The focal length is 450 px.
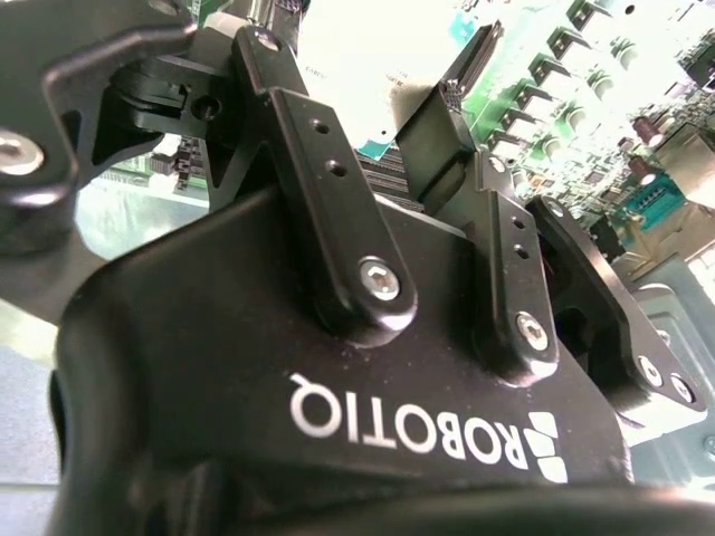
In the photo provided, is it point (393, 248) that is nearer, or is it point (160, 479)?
point (160, 479)

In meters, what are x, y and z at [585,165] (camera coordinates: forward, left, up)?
(0.196, -0.103, 0.045)

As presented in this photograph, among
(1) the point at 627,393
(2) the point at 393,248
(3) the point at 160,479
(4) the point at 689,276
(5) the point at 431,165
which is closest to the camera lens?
(3) the point at 160,479

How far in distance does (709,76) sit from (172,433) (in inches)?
7.88

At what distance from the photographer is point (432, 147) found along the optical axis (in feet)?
0.489

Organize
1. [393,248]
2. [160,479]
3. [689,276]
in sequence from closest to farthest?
[160,479], [393,248], [689,276]

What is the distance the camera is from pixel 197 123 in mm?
117

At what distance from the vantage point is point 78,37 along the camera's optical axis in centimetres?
8.0

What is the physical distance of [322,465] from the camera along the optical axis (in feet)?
0.182

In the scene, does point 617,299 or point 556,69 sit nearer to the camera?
point 617,299

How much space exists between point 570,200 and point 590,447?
0.158 metres

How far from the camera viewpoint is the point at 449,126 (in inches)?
5.64

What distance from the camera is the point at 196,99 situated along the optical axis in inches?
4.45

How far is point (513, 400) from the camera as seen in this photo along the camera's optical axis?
0.256ft

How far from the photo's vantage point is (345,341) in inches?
2.70

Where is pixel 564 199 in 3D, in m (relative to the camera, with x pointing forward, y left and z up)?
(0.211, -0.101, 0.032)

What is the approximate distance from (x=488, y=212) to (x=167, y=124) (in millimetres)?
86

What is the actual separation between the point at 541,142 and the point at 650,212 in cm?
7.1

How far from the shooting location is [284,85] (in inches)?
4.14

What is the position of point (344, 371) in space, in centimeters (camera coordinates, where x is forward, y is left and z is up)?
(6.6, 0.1, -1.6)

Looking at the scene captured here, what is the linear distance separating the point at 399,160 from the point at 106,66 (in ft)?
0.403

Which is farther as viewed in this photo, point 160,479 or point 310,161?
point 310,161

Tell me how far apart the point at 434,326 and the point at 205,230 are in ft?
0.140
